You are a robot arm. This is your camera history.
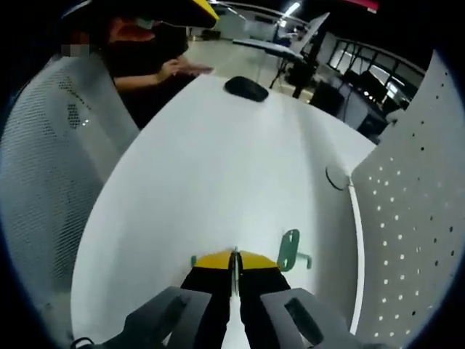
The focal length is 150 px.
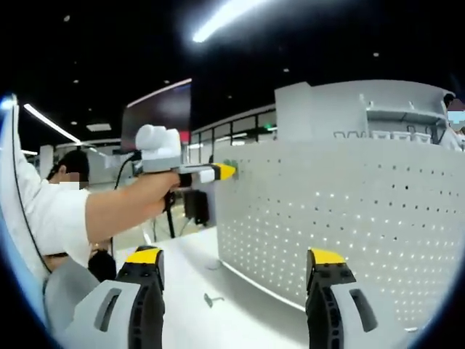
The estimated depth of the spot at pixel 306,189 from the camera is 240 mm.
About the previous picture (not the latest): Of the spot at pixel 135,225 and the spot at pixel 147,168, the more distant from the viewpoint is the spot at pixel 147,168.
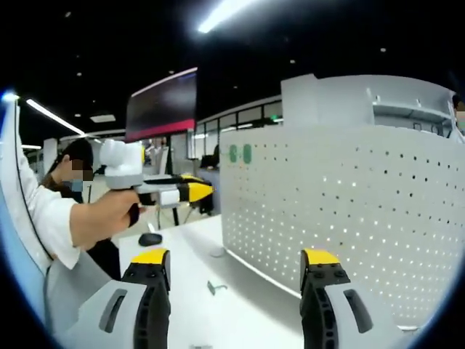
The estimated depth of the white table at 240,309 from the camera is 247 mm.
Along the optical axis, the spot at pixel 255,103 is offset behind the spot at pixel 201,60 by 1953 mm.
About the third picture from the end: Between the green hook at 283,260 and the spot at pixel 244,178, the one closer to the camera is the green hook at 283,260.
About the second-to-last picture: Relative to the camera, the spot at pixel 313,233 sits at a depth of 233 mm.
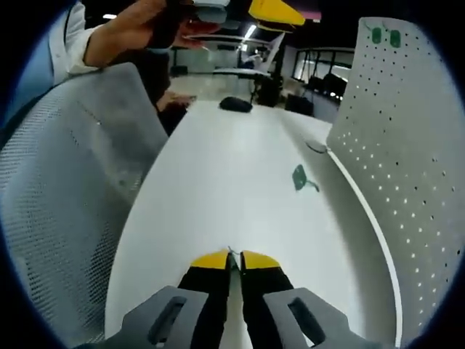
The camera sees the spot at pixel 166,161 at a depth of 218 mm.
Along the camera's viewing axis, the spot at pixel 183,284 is 64 mm out.
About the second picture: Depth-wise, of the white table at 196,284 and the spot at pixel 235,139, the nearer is the white table at 196,284.
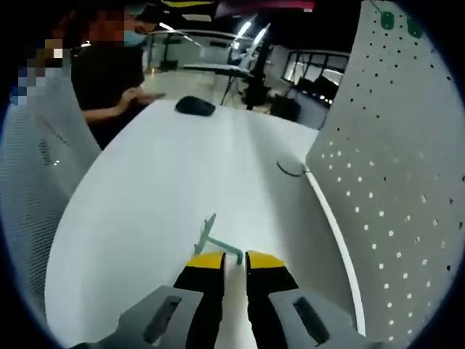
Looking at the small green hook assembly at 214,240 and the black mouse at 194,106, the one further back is the black mouse.
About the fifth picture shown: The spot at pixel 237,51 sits 3422 mm from the camera.
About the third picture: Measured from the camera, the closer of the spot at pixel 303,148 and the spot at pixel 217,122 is the spot at pixel 303,148.
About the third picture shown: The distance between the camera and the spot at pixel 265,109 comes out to 3842 mm.
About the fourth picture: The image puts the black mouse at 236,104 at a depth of 407 mm.
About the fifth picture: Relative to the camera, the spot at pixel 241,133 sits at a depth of 306 mm.
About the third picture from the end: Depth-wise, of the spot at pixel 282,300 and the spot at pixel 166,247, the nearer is the spot at pixel 282,300.
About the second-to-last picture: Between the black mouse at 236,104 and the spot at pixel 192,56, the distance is 5683 mm.
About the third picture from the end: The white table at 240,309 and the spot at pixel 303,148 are 352 mm apart.
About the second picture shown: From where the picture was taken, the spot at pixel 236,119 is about 4559 mm away.
